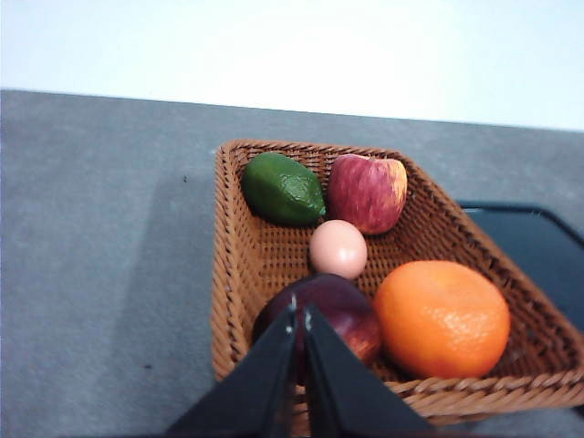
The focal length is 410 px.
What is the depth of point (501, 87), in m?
0.770
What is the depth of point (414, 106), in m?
0.760
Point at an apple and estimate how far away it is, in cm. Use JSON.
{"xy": [368, 187], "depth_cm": 34.2}
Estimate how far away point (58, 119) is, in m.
0.547
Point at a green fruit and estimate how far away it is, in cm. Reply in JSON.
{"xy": [283, 191], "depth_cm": 35.0}
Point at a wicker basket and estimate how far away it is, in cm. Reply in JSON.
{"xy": [260, 255], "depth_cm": 33.4}
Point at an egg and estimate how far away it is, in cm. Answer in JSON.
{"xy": [338, 248], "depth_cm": 29.4}
